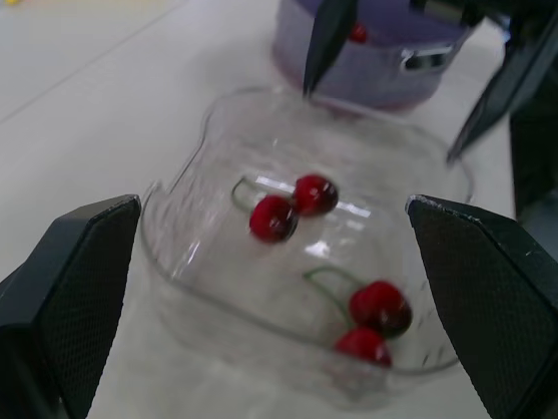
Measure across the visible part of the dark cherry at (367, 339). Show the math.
Real span ≈ 1.5 cm
Edges: (362, 358), (371, 329)
Span in the image = √((371 − 362)² + (358 − 329)²) = 30 px
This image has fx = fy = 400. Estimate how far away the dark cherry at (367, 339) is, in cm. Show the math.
Distance = focal length × real span ÷ span in the image = 400 × 1.5 ÷ 30 = 20.0 cm
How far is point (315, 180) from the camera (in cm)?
26.0
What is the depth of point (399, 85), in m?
0.33
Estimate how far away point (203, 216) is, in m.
0.26
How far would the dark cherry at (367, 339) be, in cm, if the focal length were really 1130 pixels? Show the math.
Distance = focal length × real span ÷ span in the image = 1130 × 1.5 ÷ 30 = 56.5 cm
